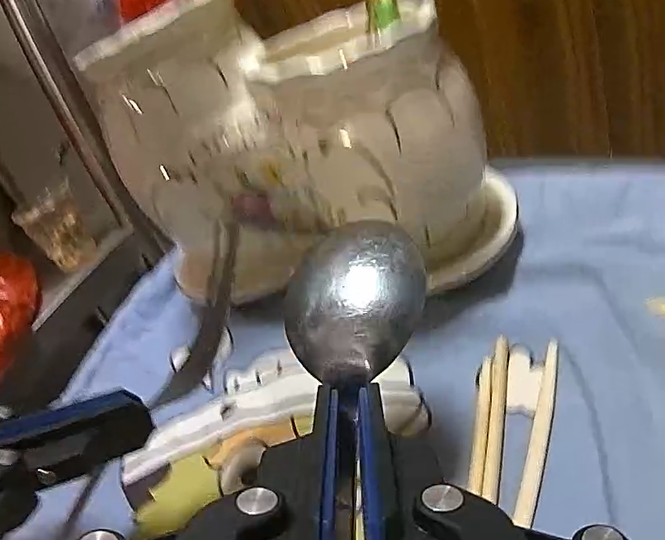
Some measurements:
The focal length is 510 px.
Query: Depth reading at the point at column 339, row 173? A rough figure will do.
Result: 179 mm
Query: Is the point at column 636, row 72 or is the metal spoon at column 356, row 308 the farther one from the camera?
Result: The point at column 636, row 72
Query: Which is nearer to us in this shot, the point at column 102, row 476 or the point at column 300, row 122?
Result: The point at column 300, row 122
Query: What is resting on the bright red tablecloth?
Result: The tablecloth is blue, not red; sticks and a ceramic container rest on it.
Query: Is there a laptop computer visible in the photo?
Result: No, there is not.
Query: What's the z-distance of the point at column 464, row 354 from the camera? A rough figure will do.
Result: 196 mm
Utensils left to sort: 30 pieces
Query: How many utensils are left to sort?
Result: There are 30 pieces left to sort.
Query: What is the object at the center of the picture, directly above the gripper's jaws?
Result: It is a metal spoon.
